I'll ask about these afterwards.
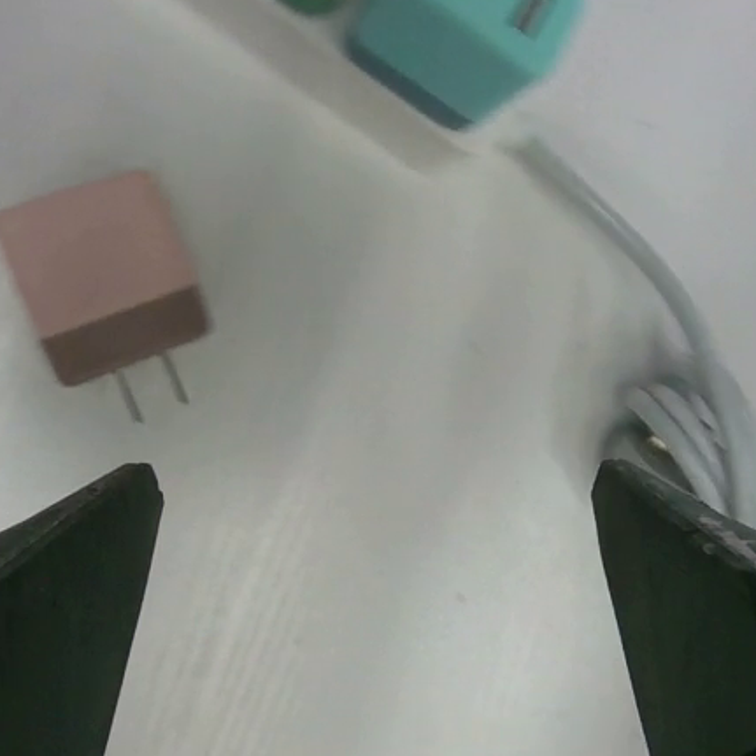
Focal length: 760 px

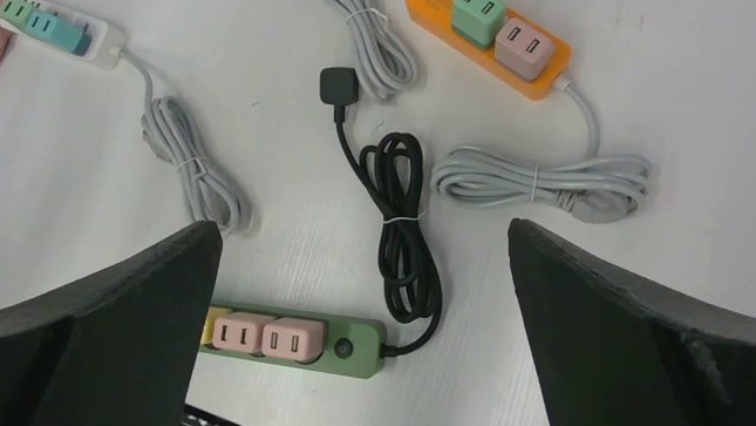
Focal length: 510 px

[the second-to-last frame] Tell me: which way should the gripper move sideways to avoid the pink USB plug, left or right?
Right.

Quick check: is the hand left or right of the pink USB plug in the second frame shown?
Left.

